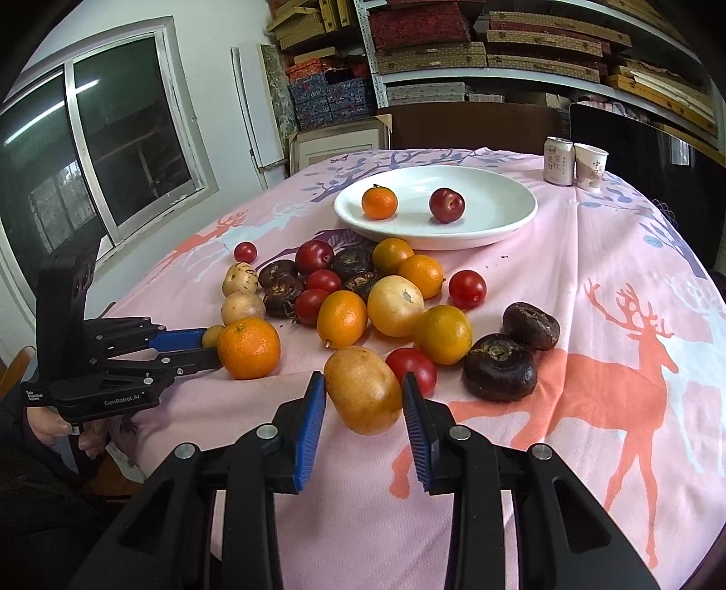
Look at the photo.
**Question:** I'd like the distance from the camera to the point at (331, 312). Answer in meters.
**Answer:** 0.186 meters

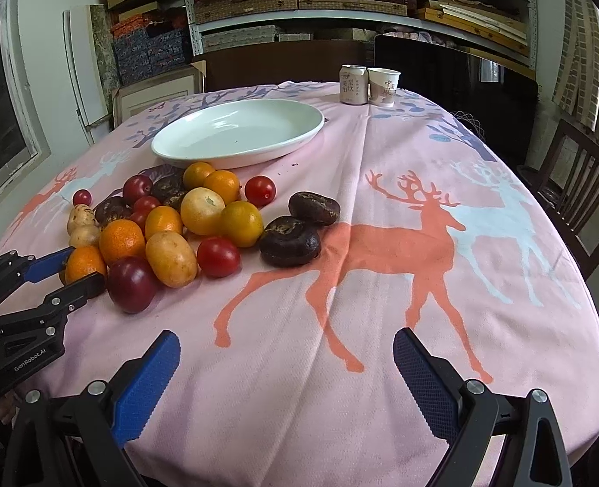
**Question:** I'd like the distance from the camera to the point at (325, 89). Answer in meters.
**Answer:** 0.626 meters

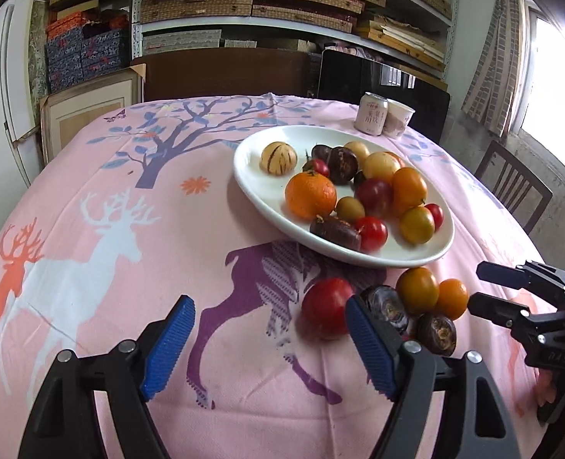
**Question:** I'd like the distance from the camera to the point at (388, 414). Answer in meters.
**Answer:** 0.105 meters

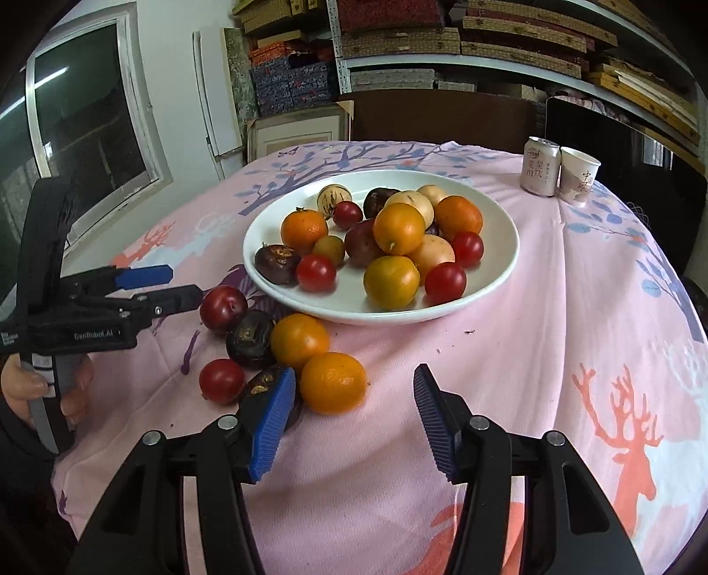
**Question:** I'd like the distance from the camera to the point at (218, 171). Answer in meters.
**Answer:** 1.275 meters

